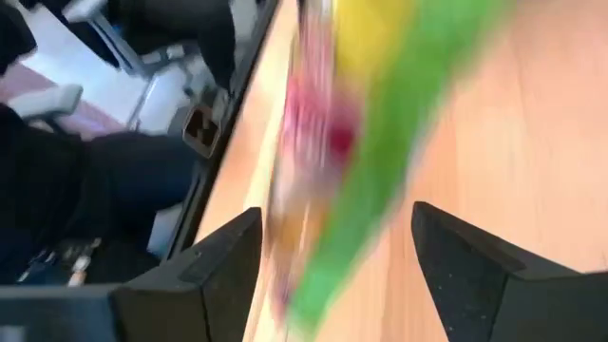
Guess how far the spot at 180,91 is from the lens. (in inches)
72.3 in
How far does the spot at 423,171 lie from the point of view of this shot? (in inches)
9.5 in
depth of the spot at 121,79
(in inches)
88.8 in
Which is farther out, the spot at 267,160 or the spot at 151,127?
the spot at 151,127
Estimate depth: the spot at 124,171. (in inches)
28.6 in
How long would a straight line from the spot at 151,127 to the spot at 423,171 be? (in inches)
71.9 in
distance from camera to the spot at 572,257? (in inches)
7.1 in
